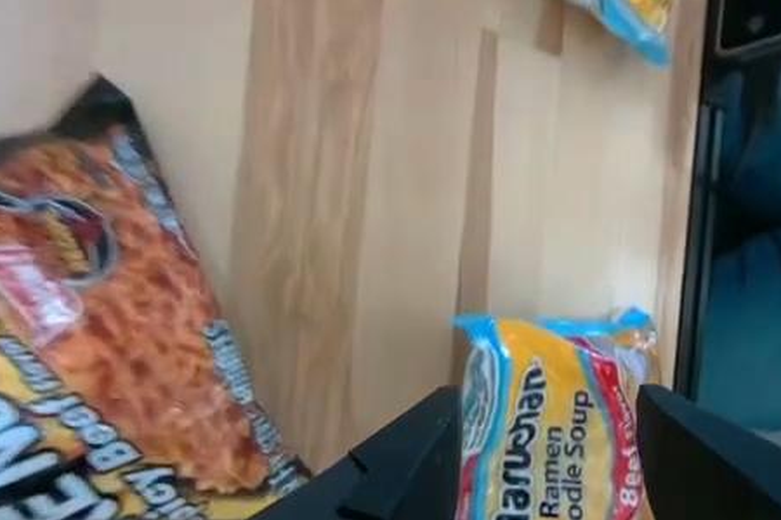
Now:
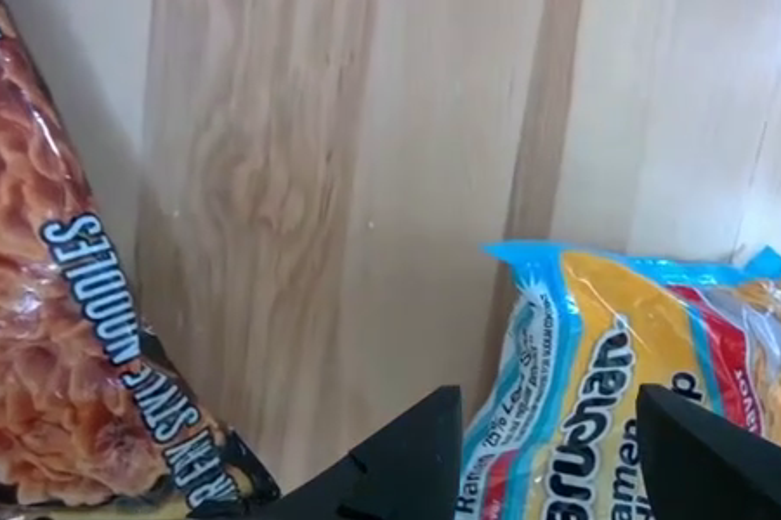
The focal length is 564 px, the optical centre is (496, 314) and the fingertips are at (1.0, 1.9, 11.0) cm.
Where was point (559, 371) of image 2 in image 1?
[501, 395]
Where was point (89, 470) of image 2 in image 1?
[231, 471]
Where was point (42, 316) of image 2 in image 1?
[206, 379]
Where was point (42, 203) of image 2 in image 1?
[202, 315]
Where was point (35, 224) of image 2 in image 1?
[200, 327]
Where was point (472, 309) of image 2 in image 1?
[438, 361]
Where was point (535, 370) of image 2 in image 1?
[486, 394]
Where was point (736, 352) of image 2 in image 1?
[612, 375]
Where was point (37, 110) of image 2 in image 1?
[197, 263]
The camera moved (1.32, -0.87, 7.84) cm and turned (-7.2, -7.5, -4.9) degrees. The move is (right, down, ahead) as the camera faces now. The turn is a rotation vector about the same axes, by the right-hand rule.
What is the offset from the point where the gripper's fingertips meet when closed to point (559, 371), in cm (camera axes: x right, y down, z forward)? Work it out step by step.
Same point in image 1: (501, 395)
Lens distortion: small
Without the rotation = (501, 395) rotated by (7.2, 7.5, 4.9) degrees = (571, 327)
Shift in y = 327 - 371 = -44 px
Pixels from centre = 327 - 314 = 13 px
Depth = (focal length * move down - pixels from centre * move ahead) / shift = (564 * (-0.87) - 13 * 7.84) / (-44) = (-490.68 - 101.92) / (-44) = -592.6 / (-44) = 13.5 cm
Right of the camera = (x - centre x) * depth / focal length = (559 - 496) * 13.5 / 564 = 1.5 cm
Down from the camera = (y - centre y) * depth / focal length = (371 - 314) * 13.5 / 564 = 1.4 cm
Offset = (right, down, depth) - fingertips = (1.5, 1.4, 13.5) - (1.0, 1.9, 11.0) = (0.5, -0.5, 2.5) cm
Between the fingers? no
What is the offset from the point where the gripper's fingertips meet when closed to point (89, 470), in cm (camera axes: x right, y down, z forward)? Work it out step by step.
Same point in image 1: (231, 471)
Lens distortion: small
Without the rotation = (231, 471) rotated by (7.2, 7.5, 4.9) degrees = (313, 373)
Shift in x = 313 - 89 = 224 px
Pixels from centre = 313 - 496 = -183 px
Depth = (focal length * move right - pixels from centre * move ahead) / shift = (564 * 1.32 - (-183) * 7.84) / 224 = (744.48 - (-1434.72)) / 224 = 2179.2 / 224 = 9.7 cm
Right of the camera = (x - centre x) * depth / focal length = (89 - 496) * 9.7 / 564 = -7.0 cm
Down from the camera = (y - centre y) * depth / focal length = (470 - 314) * 9.7 / 564 = 2.7 cm
Offset = (right, down, depth) - fingertips = (-7.0, 2.7, 9.7) - (1.0, 1.9, 11.0) = (-8.0, 0.8, -1.3) cm
Between the fingers? no
